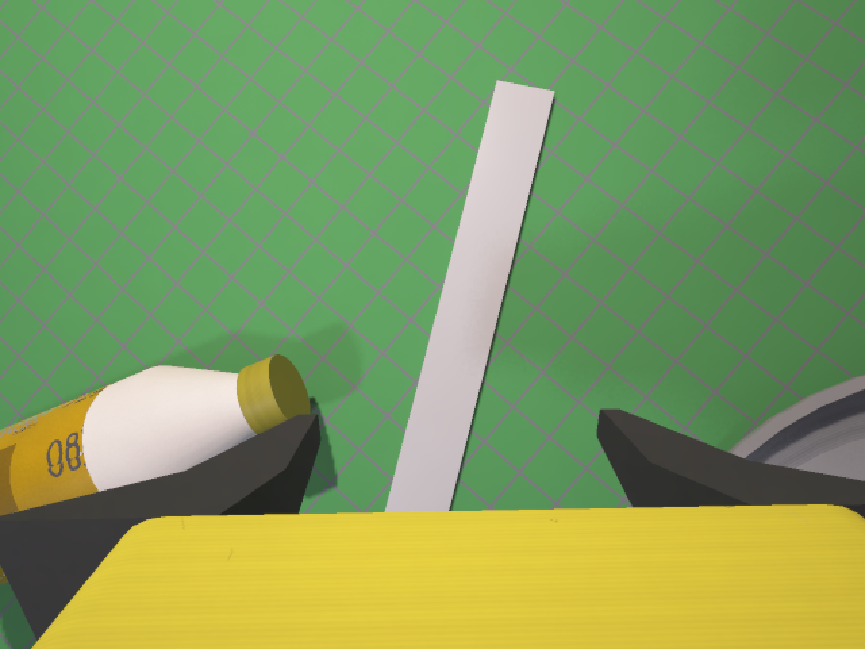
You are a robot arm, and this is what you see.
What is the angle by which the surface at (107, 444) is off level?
8 deg
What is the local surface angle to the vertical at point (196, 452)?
52 deg
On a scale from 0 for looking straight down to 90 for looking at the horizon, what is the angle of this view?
7 deg
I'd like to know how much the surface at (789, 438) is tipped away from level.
26 deg
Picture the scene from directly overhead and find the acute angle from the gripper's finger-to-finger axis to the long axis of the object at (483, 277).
74 deg
